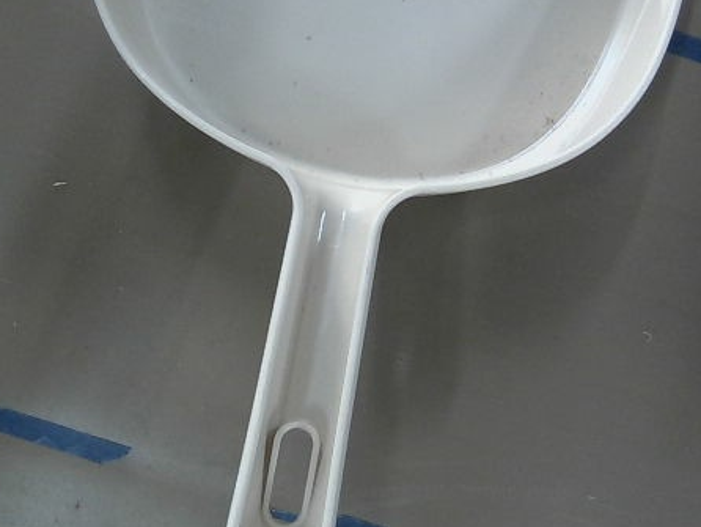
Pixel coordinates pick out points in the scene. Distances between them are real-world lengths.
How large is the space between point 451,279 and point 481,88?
8.1 centimetres

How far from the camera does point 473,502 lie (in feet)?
0.982

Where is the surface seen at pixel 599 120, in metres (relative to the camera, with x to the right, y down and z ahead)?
(0.096, -0.055, 0.285)

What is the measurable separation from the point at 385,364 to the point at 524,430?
0.064 m

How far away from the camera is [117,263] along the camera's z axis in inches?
11.99

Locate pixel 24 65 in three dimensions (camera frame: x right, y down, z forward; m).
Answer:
(-0.136, -0.082, 0.311)

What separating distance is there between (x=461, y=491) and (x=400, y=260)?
0.328 ft

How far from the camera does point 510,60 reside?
31.2 cm

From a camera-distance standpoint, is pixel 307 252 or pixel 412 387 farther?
pixel 412 387

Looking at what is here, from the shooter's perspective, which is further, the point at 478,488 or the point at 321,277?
the point at 478,488

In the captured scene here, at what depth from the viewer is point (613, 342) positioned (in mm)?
307

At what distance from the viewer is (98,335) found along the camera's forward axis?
302mm

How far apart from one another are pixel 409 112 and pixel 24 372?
7.57 inches

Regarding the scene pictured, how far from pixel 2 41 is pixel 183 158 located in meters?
0.090

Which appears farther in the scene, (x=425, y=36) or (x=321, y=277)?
(x=425, y=36)

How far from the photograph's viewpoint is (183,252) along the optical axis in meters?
0.306

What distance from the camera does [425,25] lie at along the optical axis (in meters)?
0.313

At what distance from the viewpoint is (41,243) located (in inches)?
11.99

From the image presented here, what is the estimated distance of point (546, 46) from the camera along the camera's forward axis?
1.025 feet

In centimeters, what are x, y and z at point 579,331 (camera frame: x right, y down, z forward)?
(9.6, 2.9, 30.7)
